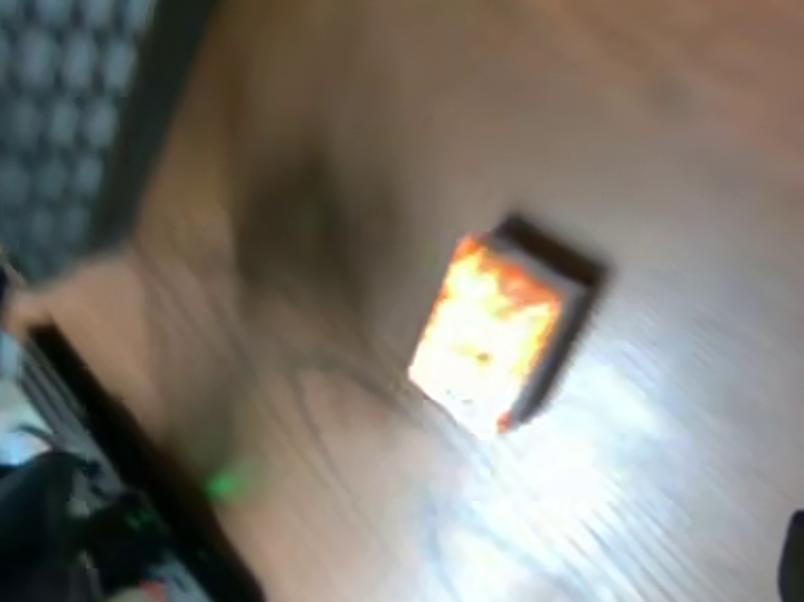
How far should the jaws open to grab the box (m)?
I'd say 0.061 m.

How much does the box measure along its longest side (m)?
Somewhere around 0.088 m.

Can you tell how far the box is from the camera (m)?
Looks like 0.272 m.

